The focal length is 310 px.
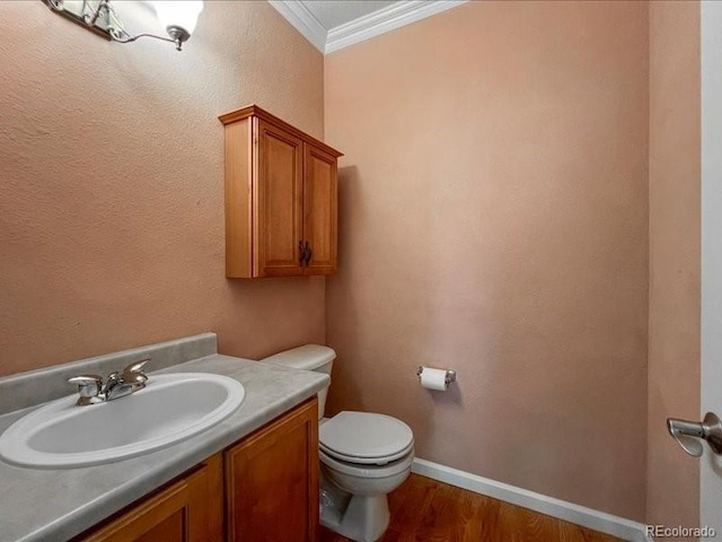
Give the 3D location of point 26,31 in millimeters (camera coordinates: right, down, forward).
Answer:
(-938, -673, 868)

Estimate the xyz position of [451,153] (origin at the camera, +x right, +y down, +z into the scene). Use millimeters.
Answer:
(496, -644, 1689)

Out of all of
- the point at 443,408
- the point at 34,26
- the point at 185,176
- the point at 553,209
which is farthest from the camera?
the point at 443,408

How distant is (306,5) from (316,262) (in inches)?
57.5

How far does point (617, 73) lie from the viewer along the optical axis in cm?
136

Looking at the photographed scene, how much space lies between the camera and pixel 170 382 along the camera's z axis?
1018mm

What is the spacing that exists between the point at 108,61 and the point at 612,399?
93.8 inches

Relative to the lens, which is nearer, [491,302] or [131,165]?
[131,165]

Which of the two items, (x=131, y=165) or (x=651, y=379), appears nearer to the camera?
(x=131, y=165)

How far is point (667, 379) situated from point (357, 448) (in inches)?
47.0

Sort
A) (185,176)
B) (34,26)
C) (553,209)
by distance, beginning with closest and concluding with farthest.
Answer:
(34,26) → (185,176) → (553,209)

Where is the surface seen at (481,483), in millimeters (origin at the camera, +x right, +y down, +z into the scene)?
(643, 1139, 1656)

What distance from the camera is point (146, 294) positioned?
1.13m

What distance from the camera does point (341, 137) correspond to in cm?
203

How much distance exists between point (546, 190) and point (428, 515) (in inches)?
66.4

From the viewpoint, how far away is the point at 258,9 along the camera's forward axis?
5.22ft

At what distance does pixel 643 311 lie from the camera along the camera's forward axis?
1.34 m

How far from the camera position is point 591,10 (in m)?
1.40

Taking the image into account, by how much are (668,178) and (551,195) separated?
41 cm

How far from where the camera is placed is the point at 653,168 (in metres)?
1.27

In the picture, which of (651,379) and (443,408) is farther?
(443,408)

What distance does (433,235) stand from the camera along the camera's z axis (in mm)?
1746

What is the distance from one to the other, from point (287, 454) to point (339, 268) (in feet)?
4.13
